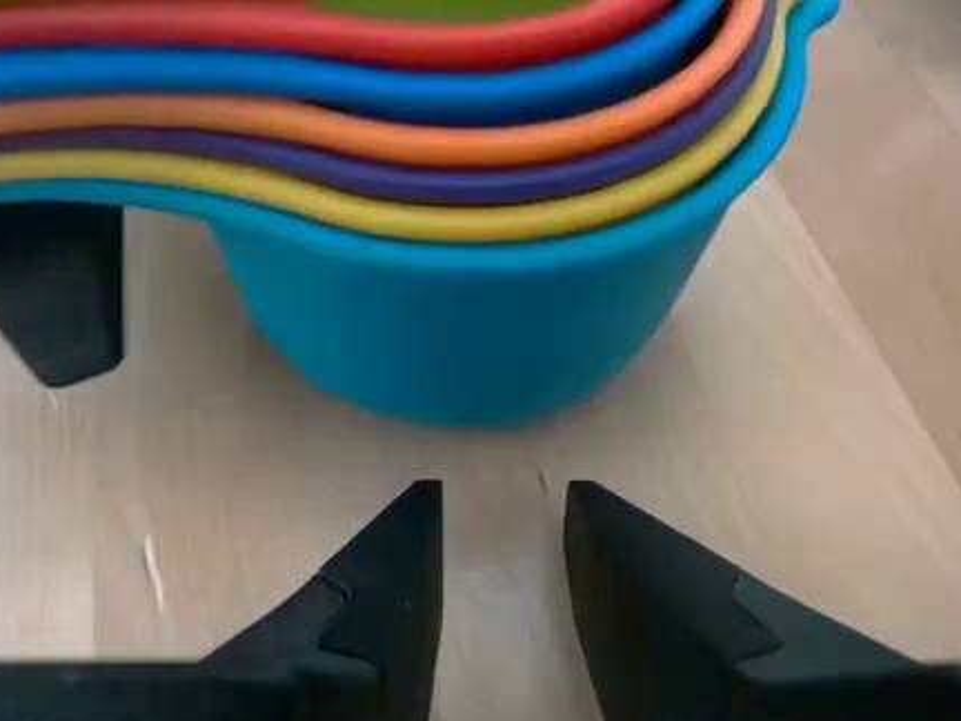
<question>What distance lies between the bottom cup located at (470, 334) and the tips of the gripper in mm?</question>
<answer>34 mm</answer>
